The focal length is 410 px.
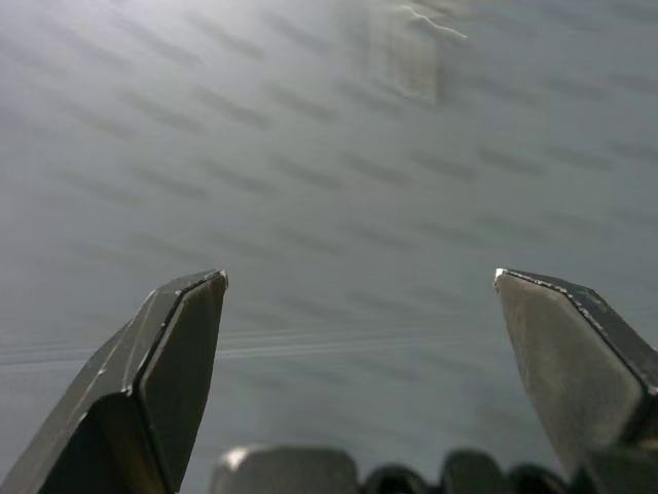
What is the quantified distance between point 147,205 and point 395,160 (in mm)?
111

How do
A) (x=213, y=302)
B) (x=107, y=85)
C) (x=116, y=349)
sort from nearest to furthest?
(x=116, y=349)
(x=213, y=302)
(x=107, y=85)

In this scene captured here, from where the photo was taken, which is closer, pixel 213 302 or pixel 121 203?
pixel 213 302

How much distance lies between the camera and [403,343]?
0.619 ft

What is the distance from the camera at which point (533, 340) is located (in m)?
0.089

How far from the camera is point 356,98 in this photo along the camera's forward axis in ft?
0.581

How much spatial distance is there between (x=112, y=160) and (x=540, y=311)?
0.569ft

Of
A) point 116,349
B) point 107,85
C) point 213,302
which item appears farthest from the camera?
point 107,85

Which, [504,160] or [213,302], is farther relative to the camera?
[504,160]

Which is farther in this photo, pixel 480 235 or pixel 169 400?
pixel 480 235

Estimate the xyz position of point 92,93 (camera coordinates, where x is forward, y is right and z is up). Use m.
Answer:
(0.171, -0.101, 0.067)

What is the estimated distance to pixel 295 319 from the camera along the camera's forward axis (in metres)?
0.186

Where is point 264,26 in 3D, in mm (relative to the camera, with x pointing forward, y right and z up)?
(172, -27, 95)

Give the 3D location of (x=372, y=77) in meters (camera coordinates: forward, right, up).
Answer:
(0.176, 0.019, 0.075)

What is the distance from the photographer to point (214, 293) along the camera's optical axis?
0.314ft

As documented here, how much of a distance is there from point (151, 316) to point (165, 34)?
14.6 cm

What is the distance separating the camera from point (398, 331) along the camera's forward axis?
18.8 cm

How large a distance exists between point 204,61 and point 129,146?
0.161ft

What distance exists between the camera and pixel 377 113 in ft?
0.584

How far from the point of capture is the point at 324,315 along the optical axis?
18.7cm

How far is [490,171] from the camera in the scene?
182mm

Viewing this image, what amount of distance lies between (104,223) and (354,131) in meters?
0.117

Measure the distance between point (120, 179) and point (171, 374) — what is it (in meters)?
0.134
